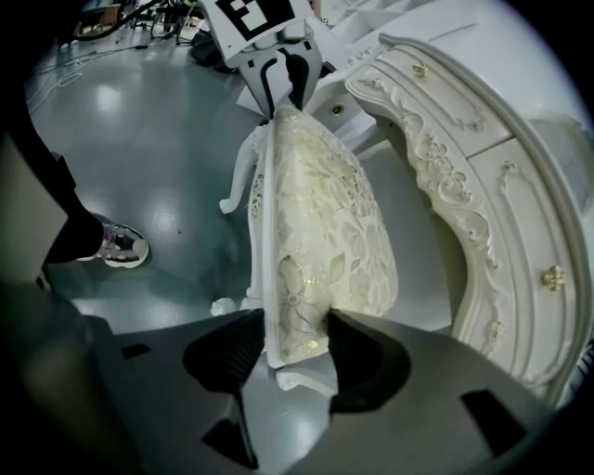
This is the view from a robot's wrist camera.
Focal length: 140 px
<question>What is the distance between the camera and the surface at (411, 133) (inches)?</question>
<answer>6.9 in</answer>
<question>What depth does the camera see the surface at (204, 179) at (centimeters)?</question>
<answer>46.0 cm</answer>
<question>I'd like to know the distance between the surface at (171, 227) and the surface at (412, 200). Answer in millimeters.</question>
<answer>912 mm</answer>
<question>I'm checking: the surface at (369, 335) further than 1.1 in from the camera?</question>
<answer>yep</answer>
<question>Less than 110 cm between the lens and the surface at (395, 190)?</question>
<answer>yep</answer>
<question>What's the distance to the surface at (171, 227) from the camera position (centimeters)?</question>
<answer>35.0 cm</answer>
